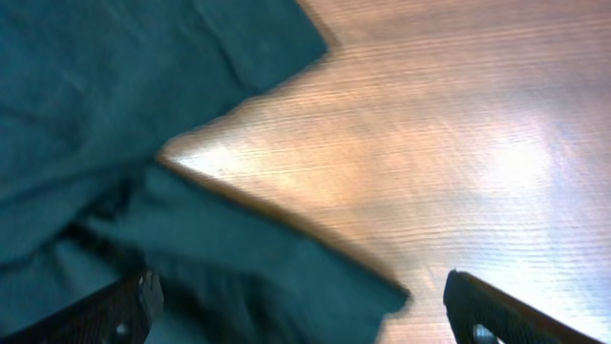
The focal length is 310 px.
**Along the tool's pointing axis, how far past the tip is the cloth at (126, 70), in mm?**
133

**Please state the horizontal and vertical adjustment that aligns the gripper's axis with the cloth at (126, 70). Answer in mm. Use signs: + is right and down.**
(-114, -48)

